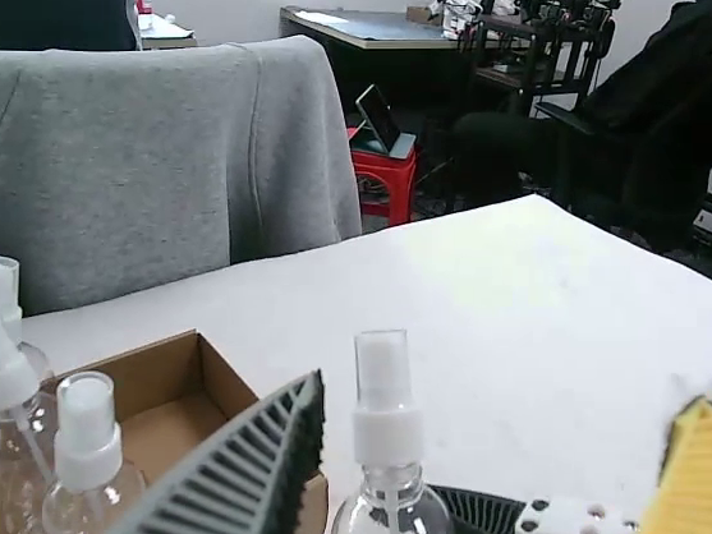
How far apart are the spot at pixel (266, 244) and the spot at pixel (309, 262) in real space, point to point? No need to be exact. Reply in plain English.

I get 80 mm.

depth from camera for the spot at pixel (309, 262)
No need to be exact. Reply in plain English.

Around 520 mm.

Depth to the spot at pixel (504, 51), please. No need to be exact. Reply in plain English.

About 1675 mm.

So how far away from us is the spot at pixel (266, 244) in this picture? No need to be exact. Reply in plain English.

580 mm.

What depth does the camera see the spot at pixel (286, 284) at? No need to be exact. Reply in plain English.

I'd say 490 mm.

